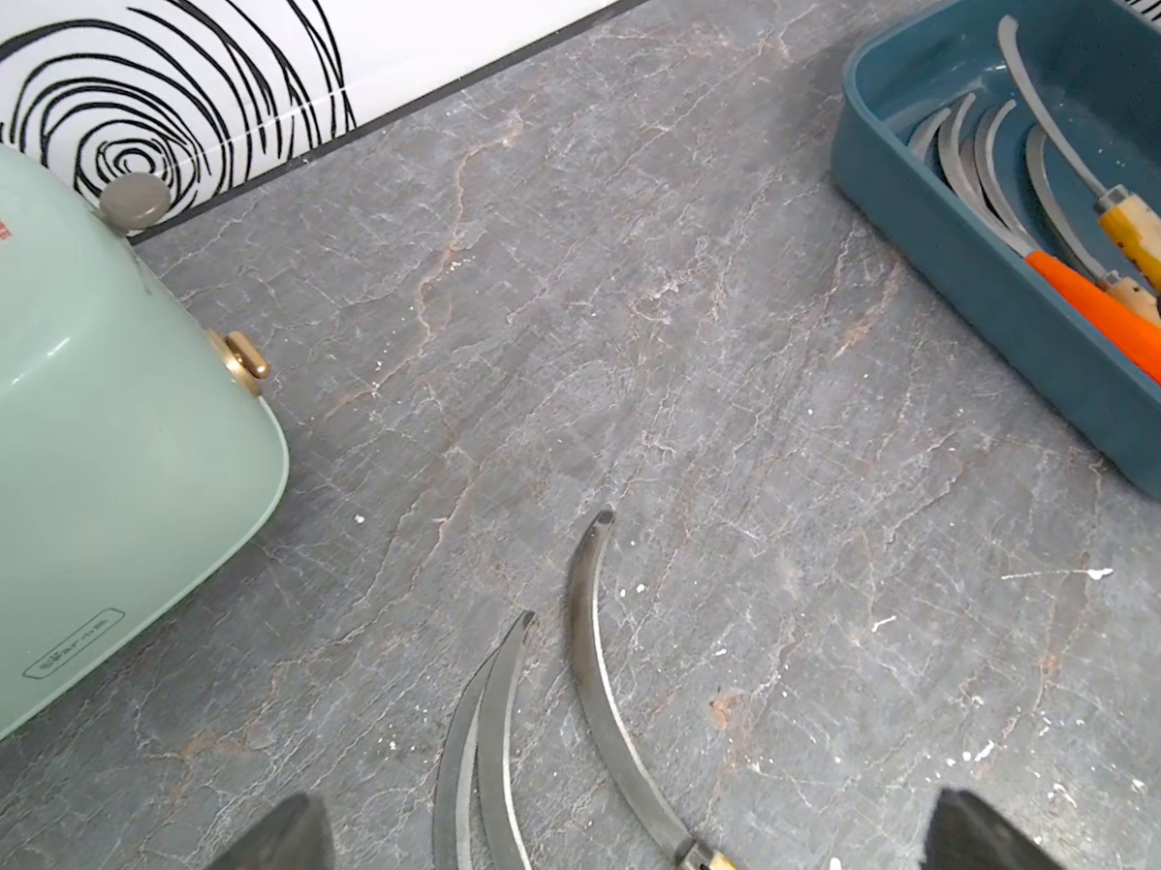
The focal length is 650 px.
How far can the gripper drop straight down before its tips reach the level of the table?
241 millimeters
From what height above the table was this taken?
348 millimeters
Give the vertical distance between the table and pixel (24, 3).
107 millimeters
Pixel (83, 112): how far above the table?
52 millimeters
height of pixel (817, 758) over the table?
0 millimeters
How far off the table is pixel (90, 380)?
145 millimeters
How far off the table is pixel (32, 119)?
58 millimeters
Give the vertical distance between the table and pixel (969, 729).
0 millimeters
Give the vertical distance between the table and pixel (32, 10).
103 millimeters
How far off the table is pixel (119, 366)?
141 millimeters
